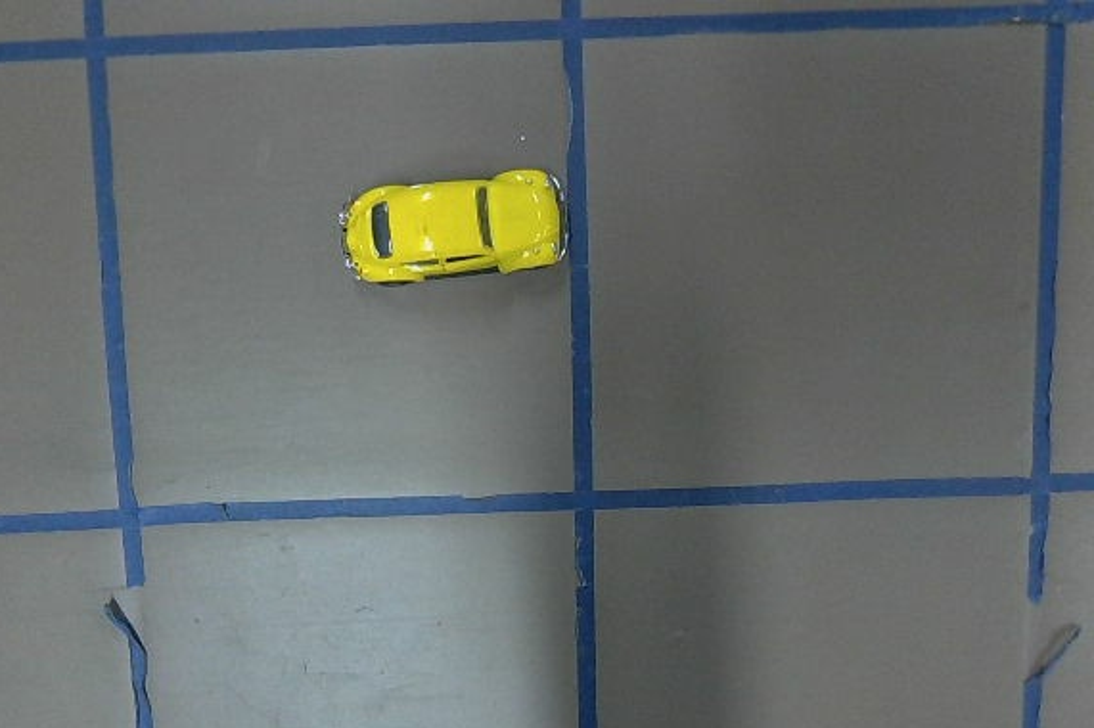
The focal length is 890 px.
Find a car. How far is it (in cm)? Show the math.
Pixel: (407, 234)
Opposite edges: (341, 242), (566, 214)
Size in pixels = sqrt((566 - 341)^2 + (242 - 214)^2) = 227 px
Real size ≈ 11.1 cm
Depth = focal length * real size / size in pixels = 890 * 11.1 / 227 = 43.5 cm
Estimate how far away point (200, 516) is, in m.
0.470
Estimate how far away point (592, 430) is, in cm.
46.5
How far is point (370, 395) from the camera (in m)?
0.464
